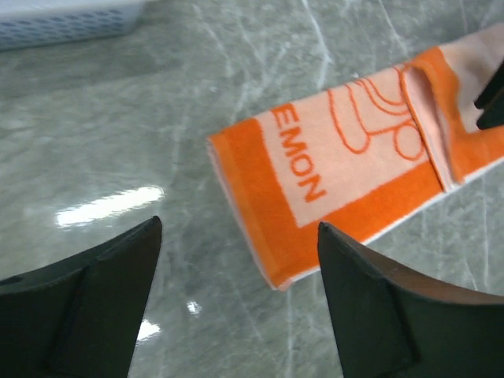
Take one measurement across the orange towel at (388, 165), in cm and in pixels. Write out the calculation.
Real span ≈ 17.0 cm
Edges: (353, 82), (410, 214)
Apparent span = √((410 - 353)² + (214 - 82)²) = 144 px
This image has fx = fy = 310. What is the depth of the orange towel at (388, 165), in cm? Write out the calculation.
Distance from the camera = focal length × real span / apparent span = 310 × 17.0 / 144 = 36.6 cm
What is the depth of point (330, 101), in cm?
34.5
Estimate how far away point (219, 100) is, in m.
0.321
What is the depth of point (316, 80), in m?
0.357
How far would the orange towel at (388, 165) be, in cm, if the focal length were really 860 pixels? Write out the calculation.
Distance from the camera = focal length × real span / apparent span = 860 × 17.0 / 144 = 101.5 cm
